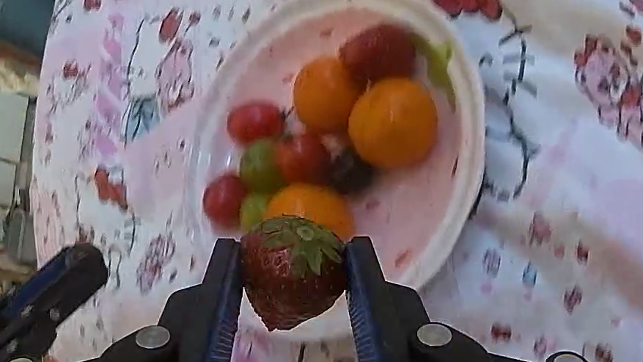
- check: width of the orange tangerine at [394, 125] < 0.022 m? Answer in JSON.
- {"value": false}
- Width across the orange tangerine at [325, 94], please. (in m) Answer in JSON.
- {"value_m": 0.035}
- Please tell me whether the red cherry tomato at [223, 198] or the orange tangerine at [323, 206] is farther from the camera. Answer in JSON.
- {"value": "red cherry tomato"}
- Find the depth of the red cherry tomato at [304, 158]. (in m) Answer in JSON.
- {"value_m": 0.234}
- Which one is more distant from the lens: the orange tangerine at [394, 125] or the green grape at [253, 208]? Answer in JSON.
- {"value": "green grape"}
